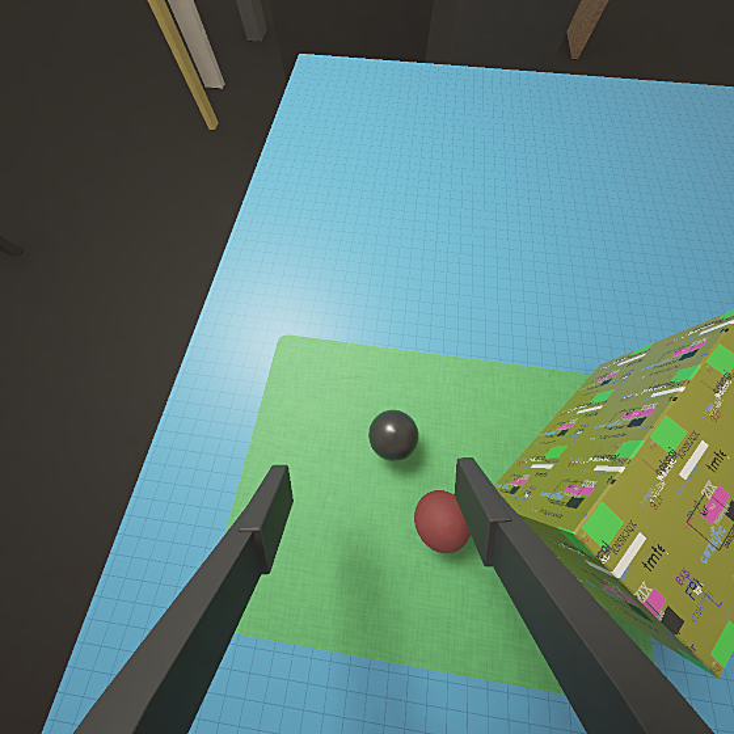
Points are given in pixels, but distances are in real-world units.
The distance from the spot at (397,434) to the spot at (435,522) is 6.1 centimetres.
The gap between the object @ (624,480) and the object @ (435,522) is 1.8 centimetres.
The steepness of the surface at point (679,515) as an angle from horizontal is 0 degrees.
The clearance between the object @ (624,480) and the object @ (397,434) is 6.6 centimetres.
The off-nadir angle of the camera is 19 degrees.
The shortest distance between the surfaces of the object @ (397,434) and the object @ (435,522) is 2.9 centimetres.
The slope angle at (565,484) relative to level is 90 degrees.
